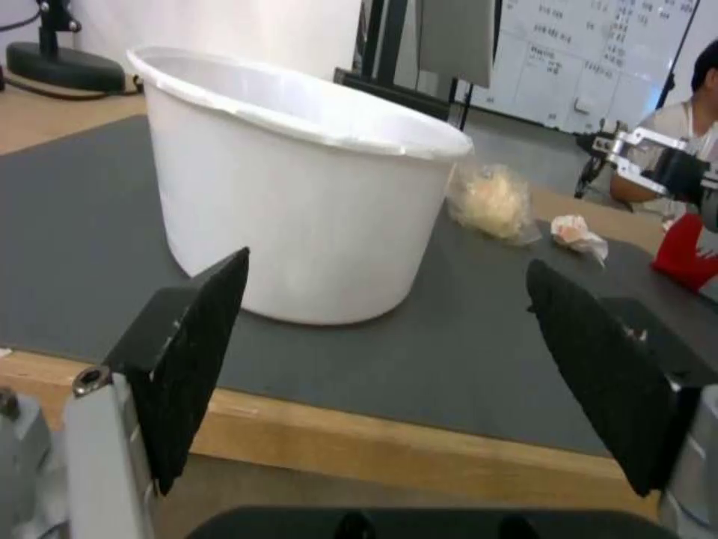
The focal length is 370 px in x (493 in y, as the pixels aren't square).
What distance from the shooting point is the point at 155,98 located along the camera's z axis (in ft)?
0.598

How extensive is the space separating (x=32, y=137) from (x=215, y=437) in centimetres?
33.7

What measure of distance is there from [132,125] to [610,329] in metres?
0.512

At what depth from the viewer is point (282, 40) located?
73.2cm

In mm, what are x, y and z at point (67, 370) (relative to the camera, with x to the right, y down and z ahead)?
(-131, 33, 160)

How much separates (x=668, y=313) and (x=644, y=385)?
1.312 ft

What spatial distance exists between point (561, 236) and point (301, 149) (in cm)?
41.9

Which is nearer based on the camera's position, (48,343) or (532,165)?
(48,343)

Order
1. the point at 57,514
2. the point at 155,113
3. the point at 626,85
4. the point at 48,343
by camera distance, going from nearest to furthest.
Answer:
the point at 57,514
the point at 48,343
the point at 155,113
the point at 626,85

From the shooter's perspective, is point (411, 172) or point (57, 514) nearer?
point (57, 514)

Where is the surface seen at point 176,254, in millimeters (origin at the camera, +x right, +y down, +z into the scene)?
(-114, -8, 225)

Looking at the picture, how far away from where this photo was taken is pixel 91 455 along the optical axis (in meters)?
0.062

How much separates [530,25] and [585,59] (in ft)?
1.666

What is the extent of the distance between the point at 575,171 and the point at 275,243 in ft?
12.023

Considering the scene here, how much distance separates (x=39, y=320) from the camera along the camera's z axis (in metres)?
0.174

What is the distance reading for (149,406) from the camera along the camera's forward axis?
7.6 cm

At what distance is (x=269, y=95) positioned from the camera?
0.344 metres

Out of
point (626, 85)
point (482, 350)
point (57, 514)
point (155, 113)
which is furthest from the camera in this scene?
point (626, 85)

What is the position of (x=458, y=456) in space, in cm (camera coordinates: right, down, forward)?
(4.9, 6.9, 17.9)

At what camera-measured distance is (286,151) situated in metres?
0.164

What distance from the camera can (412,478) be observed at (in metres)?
0.182

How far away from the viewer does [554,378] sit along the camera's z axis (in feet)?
0.783

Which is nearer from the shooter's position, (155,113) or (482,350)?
(155,113)
